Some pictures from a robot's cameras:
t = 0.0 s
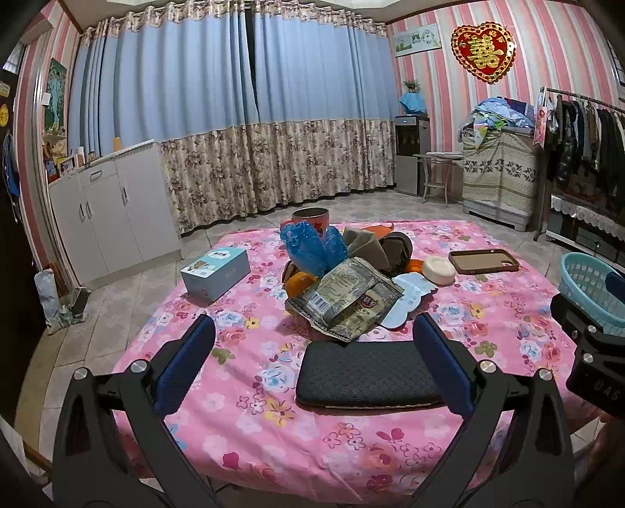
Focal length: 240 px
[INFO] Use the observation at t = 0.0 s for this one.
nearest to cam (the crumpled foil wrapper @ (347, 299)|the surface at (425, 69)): the crumpled foil wrapper @ (347, 299)
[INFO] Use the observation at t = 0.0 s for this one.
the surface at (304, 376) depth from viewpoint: 205 mm
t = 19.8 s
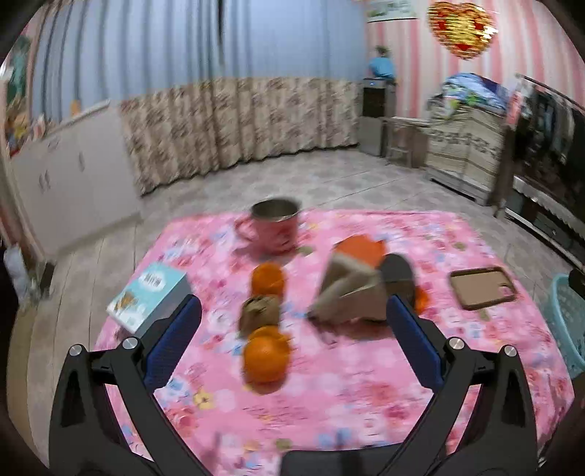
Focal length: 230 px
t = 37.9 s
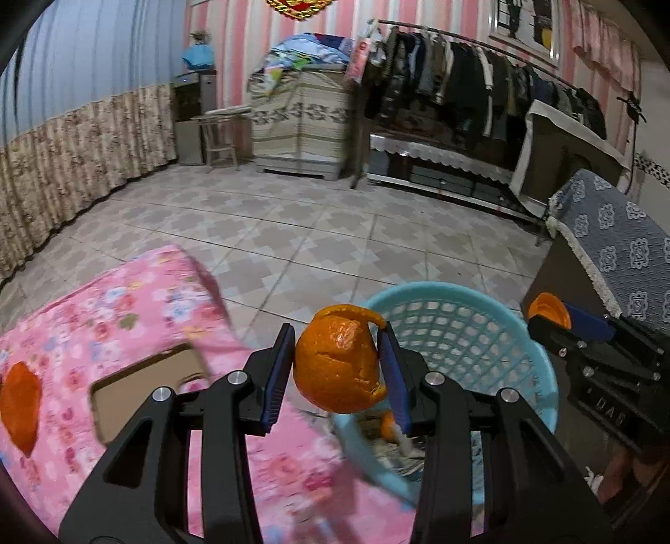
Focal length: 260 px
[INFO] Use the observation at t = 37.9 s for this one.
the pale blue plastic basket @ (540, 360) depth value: 214 mm
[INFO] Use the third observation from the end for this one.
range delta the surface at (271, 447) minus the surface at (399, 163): -2716 mm
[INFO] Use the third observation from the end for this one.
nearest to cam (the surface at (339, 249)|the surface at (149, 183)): the surface at (339, 249)
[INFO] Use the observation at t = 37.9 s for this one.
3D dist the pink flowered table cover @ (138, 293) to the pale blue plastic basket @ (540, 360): 508 mm
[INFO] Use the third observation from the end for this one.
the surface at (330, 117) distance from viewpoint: 2488 mm
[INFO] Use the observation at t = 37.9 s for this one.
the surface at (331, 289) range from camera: 1006 mm
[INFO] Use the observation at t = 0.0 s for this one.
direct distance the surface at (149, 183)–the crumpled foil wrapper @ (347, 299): 1668 mm
